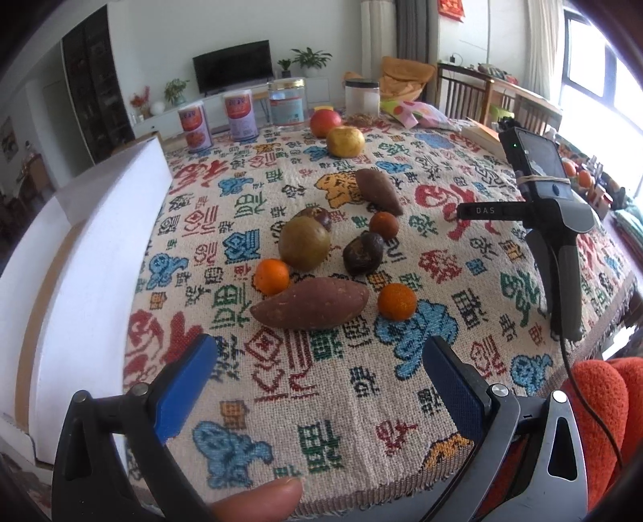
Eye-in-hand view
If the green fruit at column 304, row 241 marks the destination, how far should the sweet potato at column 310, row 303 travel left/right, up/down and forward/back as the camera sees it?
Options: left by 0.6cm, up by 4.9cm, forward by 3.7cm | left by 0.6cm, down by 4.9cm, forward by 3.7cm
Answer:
left by 0.6cm, up by 4.9cm, forward by 3.7cm
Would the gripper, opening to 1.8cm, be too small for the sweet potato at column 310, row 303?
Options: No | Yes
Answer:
Yes
